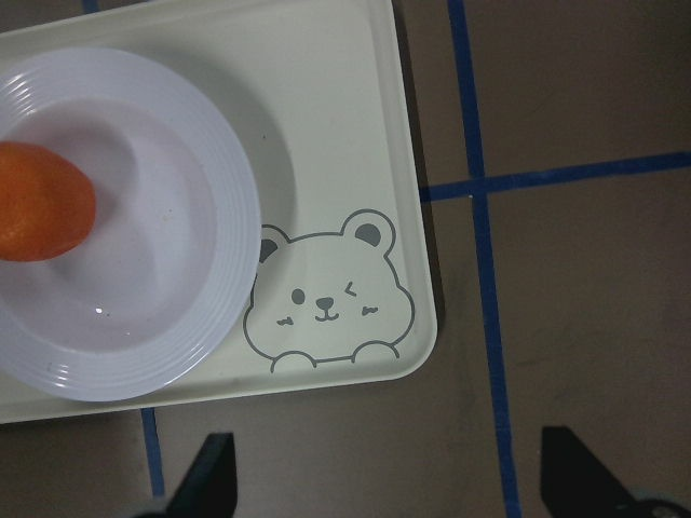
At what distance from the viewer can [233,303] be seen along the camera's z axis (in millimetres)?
332

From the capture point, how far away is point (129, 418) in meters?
0.347

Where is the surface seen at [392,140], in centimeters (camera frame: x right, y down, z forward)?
(2.6, -7.4, 32.0)

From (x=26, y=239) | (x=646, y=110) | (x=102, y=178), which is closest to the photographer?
(x=26, y=239)

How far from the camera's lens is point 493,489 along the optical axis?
331 mm

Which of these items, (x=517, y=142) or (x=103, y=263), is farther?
(x=103, y=263)

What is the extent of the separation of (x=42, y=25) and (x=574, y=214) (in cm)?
37.4

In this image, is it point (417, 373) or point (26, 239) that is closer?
point (26, 239)

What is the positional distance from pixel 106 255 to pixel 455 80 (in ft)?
0.857

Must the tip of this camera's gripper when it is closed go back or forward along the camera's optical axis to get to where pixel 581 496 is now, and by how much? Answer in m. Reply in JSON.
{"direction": "back", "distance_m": 0.039}

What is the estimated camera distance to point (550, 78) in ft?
1.019

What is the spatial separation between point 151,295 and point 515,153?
25.9 centimetres

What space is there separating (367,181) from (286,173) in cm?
5.4

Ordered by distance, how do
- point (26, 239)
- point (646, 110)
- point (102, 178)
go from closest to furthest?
point (26, 239) → point (646, 110) → point (102, 178)

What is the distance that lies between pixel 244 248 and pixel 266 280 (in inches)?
1.03

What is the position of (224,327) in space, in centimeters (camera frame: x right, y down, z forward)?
(-8.5, 4.8, 33.3)

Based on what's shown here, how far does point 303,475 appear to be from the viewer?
0.341 m

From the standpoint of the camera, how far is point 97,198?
13.26 inches

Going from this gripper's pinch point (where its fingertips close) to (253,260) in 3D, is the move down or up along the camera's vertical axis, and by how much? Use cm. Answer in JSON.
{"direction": "up", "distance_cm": 5.7}

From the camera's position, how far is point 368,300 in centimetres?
32.9

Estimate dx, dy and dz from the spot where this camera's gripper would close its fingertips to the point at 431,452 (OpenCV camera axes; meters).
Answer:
(0.042, 0.072, 0.174)

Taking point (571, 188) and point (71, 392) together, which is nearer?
point (571, 188)

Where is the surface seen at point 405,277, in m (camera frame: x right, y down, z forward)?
(0.035, 0.015, 0.326)

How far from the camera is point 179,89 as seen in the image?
0.307 m

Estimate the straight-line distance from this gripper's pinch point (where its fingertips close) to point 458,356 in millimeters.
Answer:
178

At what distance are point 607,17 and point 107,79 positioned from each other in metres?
0.311

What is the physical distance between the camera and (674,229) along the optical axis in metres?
0.310
